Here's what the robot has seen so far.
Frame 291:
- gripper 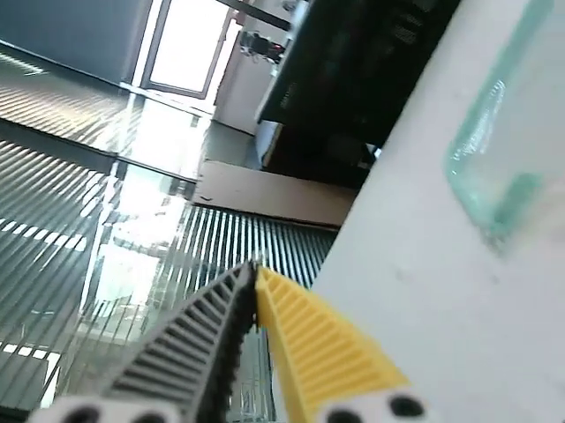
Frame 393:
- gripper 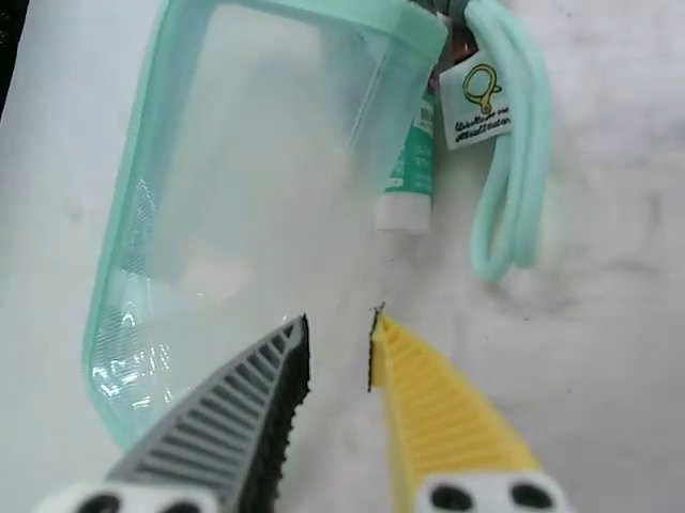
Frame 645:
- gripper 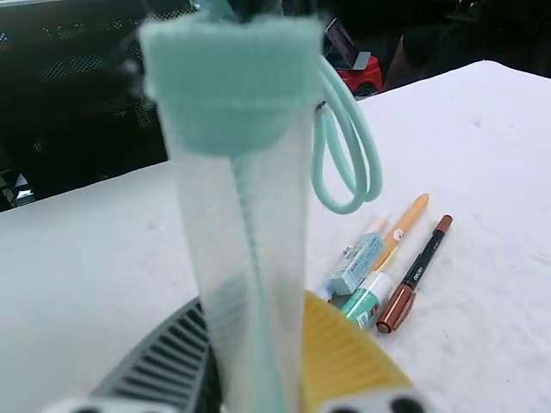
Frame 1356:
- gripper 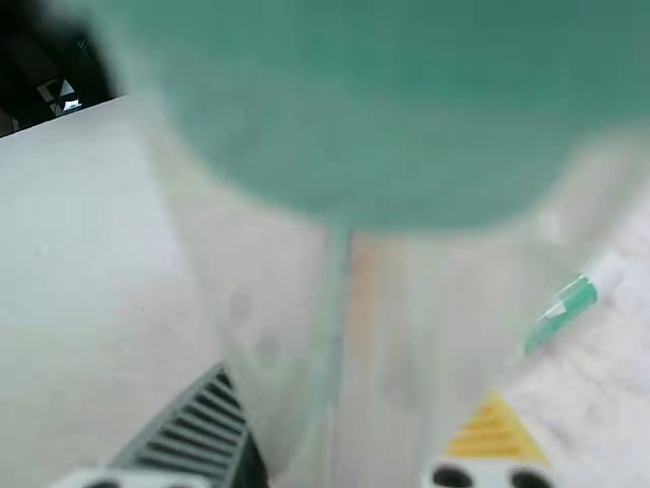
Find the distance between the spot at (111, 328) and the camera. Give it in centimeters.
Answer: 24.9
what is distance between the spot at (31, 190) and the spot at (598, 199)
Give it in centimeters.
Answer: 35.1
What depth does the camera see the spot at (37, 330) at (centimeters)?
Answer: 25.3
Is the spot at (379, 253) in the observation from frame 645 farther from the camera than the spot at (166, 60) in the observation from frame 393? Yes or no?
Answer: Yes
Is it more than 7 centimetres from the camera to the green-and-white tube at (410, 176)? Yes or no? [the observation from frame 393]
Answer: Yes
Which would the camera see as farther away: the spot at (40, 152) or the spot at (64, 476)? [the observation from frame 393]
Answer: spot at (40, 152)
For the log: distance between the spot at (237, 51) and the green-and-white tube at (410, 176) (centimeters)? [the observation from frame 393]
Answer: 10.5
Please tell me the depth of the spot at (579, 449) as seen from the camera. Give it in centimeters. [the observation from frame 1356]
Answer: 18.6
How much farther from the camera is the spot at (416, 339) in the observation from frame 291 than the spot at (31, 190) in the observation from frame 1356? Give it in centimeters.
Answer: 6.2
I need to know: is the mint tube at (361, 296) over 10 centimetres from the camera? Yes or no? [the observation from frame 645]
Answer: Yes
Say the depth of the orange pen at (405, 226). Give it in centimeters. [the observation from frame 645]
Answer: 32.8
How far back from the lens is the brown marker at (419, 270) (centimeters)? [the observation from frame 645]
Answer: 28.4
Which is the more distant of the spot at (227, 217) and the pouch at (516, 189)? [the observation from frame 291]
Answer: spot at (227, 217)
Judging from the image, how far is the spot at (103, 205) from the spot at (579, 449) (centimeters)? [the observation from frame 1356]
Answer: 30.2
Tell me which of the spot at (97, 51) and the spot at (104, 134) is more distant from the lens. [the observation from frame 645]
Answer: spot at (104, 134)
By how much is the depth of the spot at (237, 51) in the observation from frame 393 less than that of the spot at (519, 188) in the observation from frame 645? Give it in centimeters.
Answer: 14.7
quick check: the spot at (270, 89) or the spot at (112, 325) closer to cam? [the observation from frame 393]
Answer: spot at (270, 89)
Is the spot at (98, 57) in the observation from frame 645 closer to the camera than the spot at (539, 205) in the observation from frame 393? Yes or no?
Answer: No
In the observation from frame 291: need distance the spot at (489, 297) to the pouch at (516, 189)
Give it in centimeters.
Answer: 9.2
